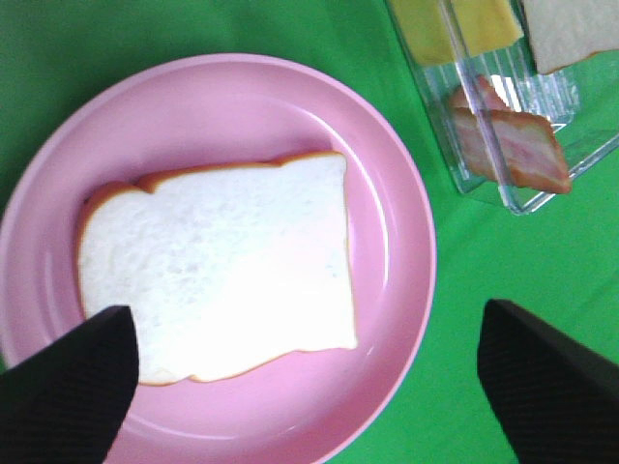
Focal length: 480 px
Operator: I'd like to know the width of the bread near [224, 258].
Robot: 124 mm
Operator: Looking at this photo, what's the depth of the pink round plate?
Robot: 226 mm
